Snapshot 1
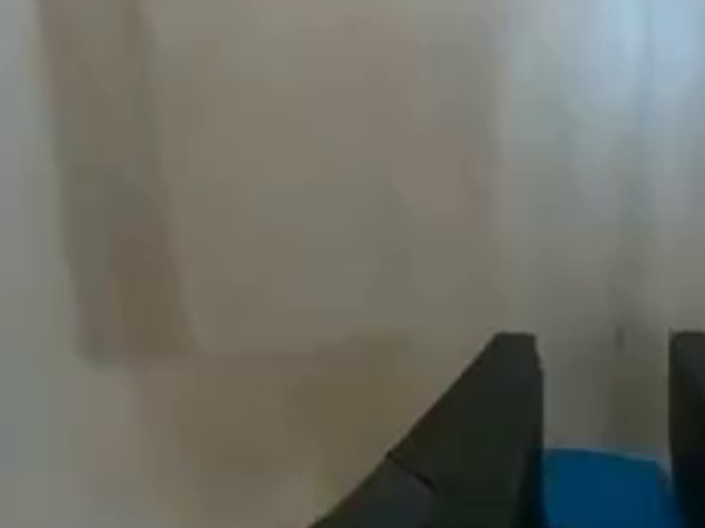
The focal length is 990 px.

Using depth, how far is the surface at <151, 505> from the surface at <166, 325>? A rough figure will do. Roughly 2 centimeters in a straight line.
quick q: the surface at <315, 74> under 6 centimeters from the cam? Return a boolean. false
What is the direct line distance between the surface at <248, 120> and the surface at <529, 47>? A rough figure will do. Approximately 3 centimeters.
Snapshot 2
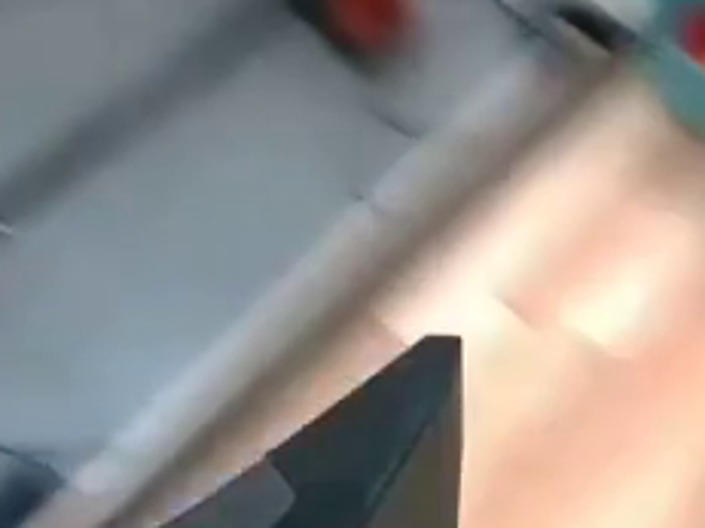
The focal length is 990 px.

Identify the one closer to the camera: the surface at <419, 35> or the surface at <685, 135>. The surface at <685, 135> is nearer.
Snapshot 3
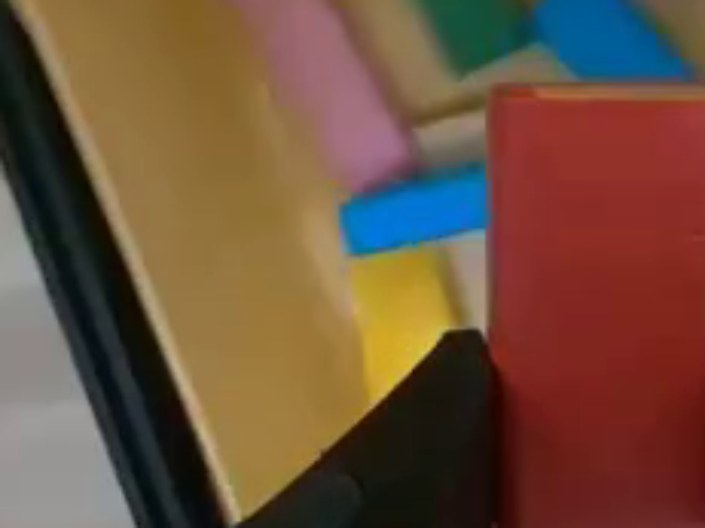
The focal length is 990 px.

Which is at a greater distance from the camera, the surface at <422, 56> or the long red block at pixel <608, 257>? That would be the surface at <422, 56>.
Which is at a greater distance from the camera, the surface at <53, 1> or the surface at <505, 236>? The surface at <53, 1> is the more distant one.
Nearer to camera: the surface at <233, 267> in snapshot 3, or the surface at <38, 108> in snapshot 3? The surface at <233, 267> in snapshot 3 is the nearer one.
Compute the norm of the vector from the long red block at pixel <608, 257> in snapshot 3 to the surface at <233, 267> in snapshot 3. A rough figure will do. Estimated: 21 centimeters.
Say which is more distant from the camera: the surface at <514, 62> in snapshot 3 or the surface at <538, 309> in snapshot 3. I think the surface at <514, 62> in snapshot 3.
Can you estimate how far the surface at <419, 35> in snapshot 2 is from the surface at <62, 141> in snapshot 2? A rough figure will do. approx 70 centimeters
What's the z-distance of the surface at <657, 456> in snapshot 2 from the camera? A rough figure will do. Estimated at 53 centimeters.
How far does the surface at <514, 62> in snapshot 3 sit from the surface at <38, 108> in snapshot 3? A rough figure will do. I get 16 centimeters.
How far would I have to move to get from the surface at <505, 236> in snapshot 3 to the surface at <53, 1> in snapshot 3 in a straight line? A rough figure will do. ~19 centimeters
